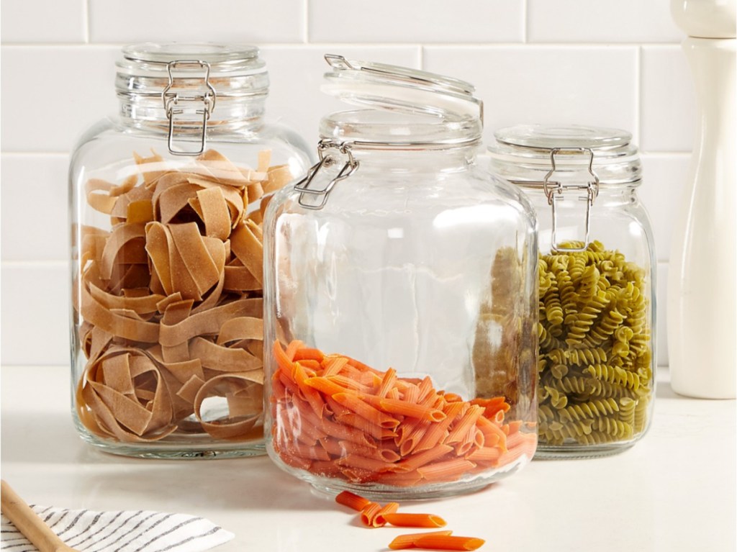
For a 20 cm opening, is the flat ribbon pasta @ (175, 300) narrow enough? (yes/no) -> yes
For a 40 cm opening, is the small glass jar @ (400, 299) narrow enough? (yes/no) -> yes
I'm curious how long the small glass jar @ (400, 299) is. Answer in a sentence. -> The longest measurement of the small glass jar @ (400, 299) is around 25.8 cm.
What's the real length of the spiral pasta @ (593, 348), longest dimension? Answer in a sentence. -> Tip to tip, the spiral pasta @ (593, 348) measures about 12.6 cm.
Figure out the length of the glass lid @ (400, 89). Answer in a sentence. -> The object referred to as the glass lid @ (400, 89) is roughly 9.4 cm long.
